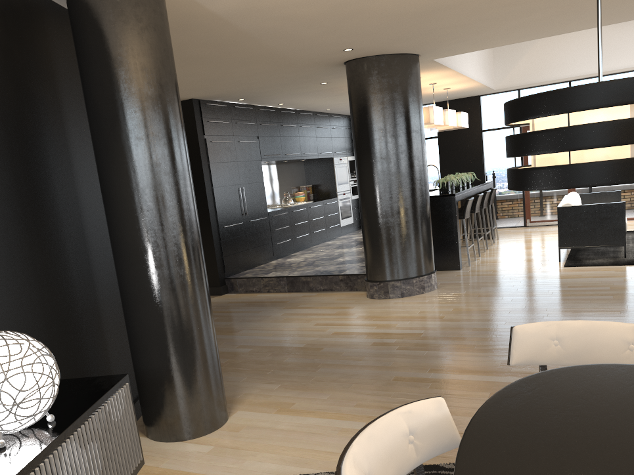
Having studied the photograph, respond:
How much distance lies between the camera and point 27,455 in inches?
70.0

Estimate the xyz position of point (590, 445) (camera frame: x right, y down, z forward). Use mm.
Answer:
(703, 536, 1454)

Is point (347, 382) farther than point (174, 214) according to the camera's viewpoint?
Yes

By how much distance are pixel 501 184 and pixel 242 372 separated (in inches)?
353

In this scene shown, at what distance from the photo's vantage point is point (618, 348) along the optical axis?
2.31 metres

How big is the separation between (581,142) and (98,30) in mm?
2705

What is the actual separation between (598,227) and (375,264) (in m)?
3.15

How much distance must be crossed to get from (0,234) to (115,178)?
2.58 ft

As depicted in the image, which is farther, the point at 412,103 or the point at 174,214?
the point at 412,103

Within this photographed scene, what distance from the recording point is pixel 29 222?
9.87ft

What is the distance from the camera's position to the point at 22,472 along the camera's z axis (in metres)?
1.68

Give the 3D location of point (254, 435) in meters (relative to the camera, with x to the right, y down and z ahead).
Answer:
(-0.39, 1.23, 3.49)

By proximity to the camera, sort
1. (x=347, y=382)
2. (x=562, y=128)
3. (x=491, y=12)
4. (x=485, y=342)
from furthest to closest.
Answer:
1. (x=491, y=12)
2. (x=485, y=342)
3. (x=347, y=382)
4. (x=562, y=128)

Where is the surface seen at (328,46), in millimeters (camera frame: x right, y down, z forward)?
(107, -1843, 5803)

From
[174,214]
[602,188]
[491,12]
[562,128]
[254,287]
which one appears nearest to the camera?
[562,128]

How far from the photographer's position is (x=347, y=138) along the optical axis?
12.8m

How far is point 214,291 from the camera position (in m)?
8.32

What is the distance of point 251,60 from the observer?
19.7 ft

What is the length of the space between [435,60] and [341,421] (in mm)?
5214

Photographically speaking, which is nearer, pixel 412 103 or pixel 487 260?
pixel 412 103

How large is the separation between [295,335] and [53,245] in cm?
293

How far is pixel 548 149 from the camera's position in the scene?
1596 mm

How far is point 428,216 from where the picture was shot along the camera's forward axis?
696 centimetres
